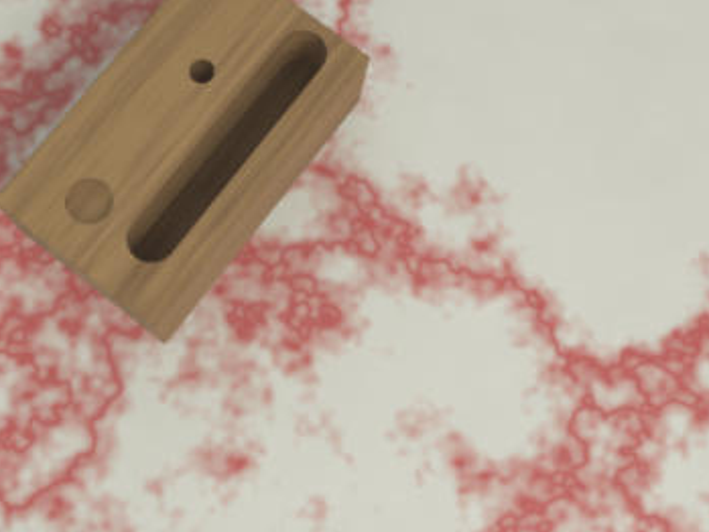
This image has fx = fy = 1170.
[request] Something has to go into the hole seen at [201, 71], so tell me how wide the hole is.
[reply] 0.4 in
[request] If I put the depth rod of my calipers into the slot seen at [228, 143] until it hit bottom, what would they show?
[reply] 1.3 in
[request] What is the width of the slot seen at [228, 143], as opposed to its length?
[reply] 0.8 in
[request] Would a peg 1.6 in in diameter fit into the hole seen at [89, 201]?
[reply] No
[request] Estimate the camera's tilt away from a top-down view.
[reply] 12°
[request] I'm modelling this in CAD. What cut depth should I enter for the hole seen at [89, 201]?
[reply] 0.2 in
